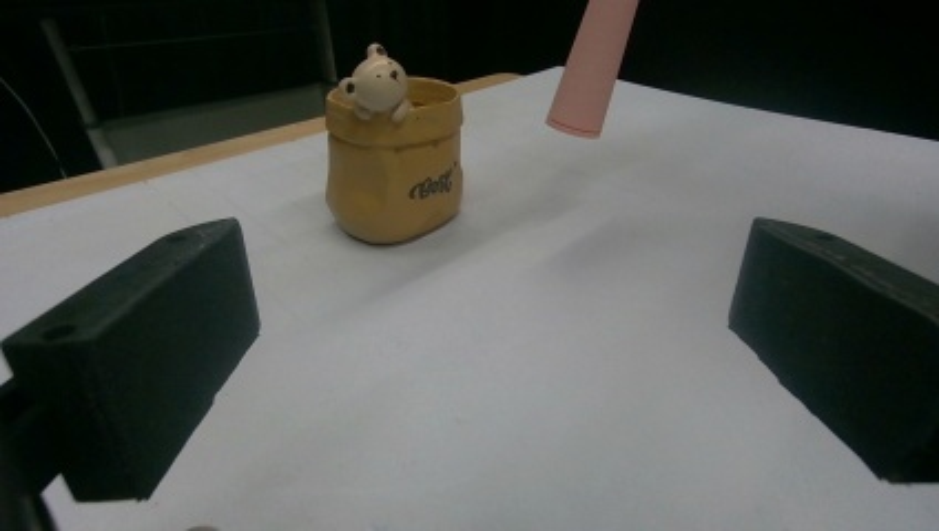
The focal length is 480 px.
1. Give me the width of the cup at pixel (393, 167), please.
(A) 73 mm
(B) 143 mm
(A)
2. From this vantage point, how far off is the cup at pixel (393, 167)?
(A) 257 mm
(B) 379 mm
(A)
